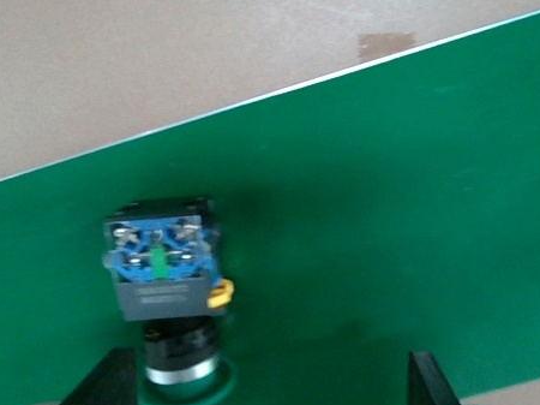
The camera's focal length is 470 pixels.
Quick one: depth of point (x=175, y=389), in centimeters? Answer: 19.7
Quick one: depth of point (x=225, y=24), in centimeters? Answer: 23.9
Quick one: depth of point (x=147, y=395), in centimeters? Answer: 20.2
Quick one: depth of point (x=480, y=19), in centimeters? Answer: 22.6
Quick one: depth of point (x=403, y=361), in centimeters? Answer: 19.5
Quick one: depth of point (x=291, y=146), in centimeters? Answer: 18.0
